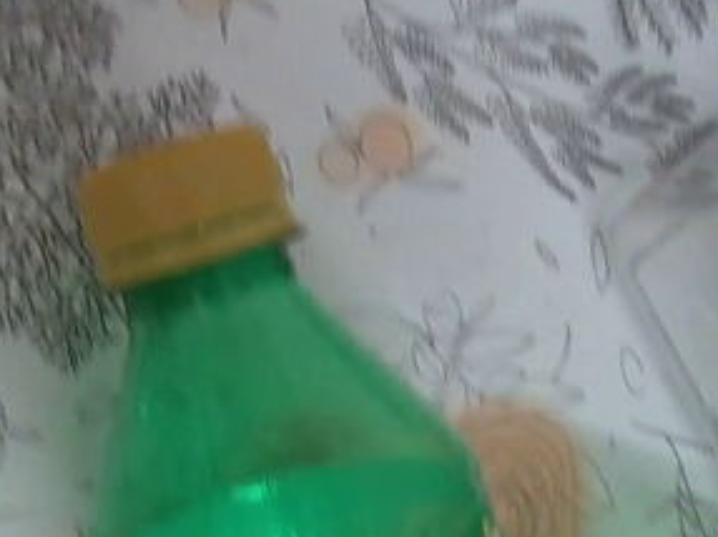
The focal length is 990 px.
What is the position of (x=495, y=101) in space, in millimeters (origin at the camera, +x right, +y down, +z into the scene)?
(27, -34, 210)

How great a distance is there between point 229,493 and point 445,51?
0.361 feet

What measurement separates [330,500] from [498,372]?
8.4 centimetres

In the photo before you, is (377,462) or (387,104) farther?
(387,104)

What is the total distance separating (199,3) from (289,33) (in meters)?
0.019

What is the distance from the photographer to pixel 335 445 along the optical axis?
0.136 meters

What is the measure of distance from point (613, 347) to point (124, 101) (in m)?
0.117

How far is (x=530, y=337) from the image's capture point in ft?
0.698

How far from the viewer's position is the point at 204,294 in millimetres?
139

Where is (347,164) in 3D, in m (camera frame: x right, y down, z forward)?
(-0.003, -0.020, 0.194)

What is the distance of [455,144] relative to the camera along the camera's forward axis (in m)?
0.205

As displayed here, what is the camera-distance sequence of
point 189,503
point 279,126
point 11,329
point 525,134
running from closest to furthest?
point 189,503, point 11,329, point 279,126, point 525,134

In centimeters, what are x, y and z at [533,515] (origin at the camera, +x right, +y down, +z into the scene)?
(3.5, 5.1, 21.2)

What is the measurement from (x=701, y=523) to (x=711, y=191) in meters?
0.073

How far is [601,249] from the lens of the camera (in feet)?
0.727

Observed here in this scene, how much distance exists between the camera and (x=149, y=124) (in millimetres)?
175

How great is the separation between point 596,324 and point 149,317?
11.2cm

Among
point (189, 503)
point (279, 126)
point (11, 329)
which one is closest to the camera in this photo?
point (189, 503)

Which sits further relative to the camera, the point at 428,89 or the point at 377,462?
the point at 428,89

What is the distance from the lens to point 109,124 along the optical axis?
0.171m

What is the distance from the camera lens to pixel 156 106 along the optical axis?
0.576ft

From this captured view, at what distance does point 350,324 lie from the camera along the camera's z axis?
193 mm
